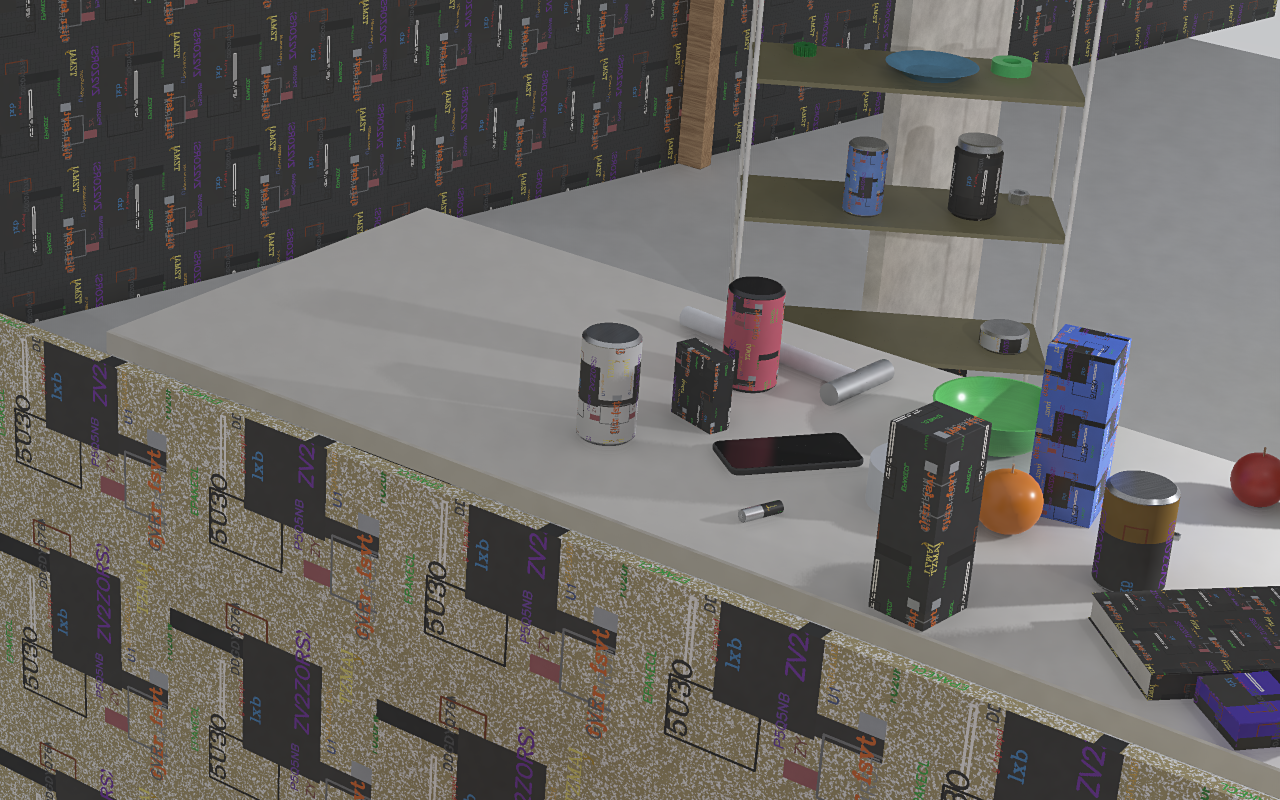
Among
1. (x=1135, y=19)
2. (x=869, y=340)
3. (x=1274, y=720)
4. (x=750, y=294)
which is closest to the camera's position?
(x=1274, y=720)

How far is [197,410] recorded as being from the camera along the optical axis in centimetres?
259.5

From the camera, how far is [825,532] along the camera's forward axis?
104.36 inches

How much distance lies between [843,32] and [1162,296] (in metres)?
1.220

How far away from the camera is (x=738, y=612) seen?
227.1 cm

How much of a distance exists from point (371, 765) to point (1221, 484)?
0.978 m

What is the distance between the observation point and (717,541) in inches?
102.97

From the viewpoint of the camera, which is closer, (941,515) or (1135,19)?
(941,515)

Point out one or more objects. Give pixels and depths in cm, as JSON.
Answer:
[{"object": "box", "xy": [1242, 708], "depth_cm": 232.3}]

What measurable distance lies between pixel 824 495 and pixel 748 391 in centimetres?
26.4

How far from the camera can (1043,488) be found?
106.53 inches

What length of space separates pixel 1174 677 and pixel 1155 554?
19.8 cm

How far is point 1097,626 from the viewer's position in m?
2.502

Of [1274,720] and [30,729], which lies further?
[30,729]

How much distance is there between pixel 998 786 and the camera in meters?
2.167

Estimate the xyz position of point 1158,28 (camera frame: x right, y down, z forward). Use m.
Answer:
(1.443, -1.034, 7.148)

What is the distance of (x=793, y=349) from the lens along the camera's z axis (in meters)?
3.027

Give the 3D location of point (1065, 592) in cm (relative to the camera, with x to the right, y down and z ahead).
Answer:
(42.5, 19.2, 256.6)
